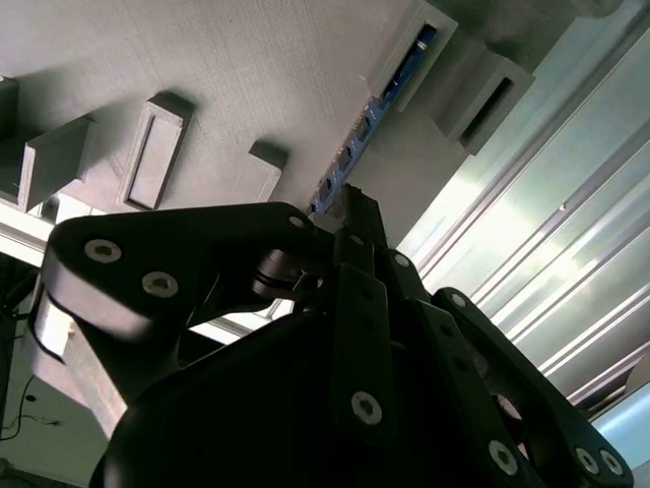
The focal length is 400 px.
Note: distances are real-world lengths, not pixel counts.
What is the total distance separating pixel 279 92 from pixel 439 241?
11.4cm

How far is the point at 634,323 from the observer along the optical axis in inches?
9.67

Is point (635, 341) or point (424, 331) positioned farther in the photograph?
point (635, 341)

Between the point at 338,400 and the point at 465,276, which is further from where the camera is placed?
the point at 465,276

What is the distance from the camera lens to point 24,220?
0.225 m

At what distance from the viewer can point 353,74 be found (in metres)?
0.169

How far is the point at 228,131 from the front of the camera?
0.185 meters

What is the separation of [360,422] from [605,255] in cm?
21.8

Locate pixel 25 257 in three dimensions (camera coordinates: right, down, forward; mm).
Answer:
(-178, 10, 238)

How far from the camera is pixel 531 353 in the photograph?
0.263m

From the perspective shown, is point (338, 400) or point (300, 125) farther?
point (300, 125)

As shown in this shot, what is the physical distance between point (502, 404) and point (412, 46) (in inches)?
4.69

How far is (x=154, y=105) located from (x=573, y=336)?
0.891ft

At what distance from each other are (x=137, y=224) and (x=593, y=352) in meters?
0.287

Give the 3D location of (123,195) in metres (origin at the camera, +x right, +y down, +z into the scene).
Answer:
(-0.096, -0.022, 0.192)

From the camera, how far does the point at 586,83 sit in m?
0.174

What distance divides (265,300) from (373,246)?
39 millimetres

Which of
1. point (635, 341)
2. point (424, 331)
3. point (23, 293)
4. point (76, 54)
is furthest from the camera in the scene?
point (23, 293)

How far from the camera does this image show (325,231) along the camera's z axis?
130 mm

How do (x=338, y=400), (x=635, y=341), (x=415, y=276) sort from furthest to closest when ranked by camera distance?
1. (x=635, y=341)
2. (x=415, y=276)
3. (x=338, y=400)

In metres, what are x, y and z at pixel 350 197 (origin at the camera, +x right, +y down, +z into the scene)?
(0.011, -0.017, 0.157)

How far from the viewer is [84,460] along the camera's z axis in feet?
5.649

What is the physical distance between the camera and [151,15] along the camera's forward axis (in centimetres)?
16.0
